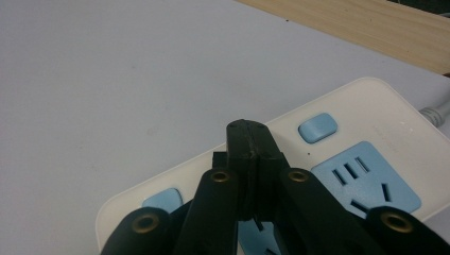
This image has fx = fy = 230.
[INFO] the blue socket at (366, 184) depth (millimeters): 101
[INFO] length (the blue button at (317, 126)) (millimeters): 18
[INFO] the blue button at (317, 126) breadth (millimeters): 11
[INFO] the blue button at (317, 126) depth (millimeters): 114
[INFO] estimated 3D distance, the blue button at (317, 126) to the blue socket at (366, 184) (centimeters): 3.3
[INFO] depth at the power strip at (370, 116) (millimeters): 116
